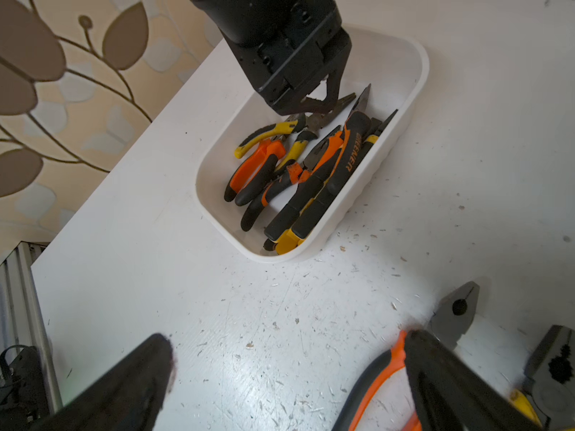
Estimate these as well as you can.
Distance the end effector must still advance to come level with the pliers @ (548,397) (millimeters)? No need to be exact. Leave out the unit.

27

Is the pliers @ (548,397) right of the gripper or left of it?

right

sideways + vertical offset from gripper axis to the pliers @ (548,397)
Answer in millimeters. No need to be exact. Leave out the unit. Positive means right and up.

[168, -81]

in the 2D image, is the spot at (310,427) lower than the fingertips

yes

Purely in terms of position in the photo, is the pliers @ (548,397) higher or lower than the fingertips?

lower

